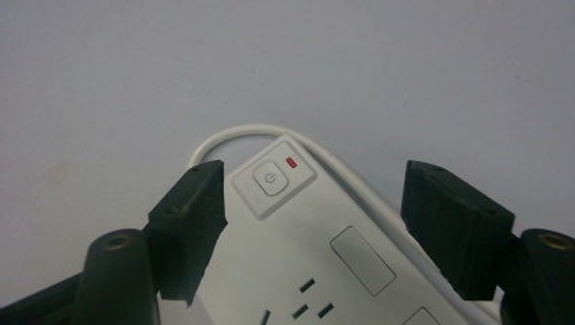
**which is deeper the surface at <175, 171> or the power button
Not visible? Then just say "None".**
The surface at <175, 171>

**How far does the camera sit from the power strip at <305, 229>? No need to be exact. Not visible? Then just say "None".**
14 centimeters

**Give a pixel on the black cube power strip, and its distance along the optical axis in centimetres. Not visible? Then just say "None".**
None

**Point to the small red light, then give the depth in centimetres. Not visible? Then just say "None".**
<292, 161>, 16 centimeters

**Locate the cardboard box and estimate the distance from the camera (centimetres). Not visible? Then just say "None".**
None

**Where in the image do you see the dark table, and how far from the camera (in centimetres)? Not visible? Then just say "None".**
None

